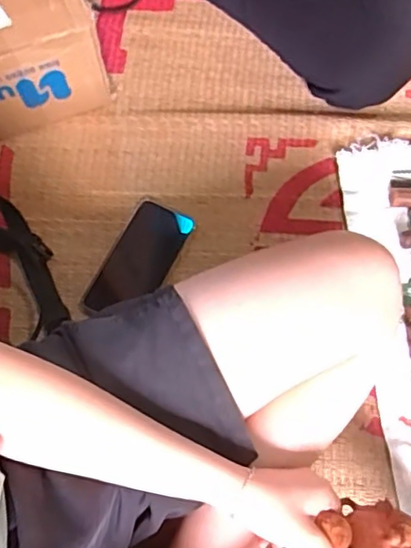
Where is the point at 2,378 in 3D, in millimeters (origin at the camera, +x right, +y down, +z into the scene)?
(-136, 73, 389)

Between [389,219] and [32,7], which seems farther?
[389,219]

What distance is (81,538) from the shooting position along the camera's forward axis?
1.285ft

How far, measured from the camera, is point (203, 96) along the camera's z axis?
77.8 centimetres

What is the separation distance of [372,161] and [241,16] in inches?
10.10

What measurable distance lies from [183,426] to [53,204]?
39.3 cm

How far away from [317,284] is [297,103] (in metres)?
0.36

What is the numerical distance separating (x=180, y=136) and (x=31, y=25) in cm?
21.6

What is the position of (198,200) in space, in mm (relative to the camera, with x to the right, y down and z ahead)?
(-5, -88, 726)

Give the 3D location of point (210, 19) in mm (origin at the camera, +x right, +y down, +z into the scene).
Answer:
(12, -342, 819)

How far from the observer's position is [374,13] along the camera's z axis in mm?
616

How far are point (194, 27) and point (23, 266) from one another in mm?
404

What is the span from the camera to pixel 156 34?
82.1 cm

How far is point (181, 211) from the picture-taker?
72.3 centimetres

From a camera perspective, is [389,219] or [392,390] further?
[389,219]

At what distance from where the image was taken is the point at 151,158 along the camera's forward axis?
0.76 m

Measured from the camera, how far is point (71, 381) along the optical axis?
0.42m

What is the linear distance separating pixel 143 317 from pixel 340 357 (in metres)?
0.18

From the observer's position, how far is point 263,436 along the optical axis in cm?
48.5

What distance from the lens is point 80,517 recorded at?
402mm
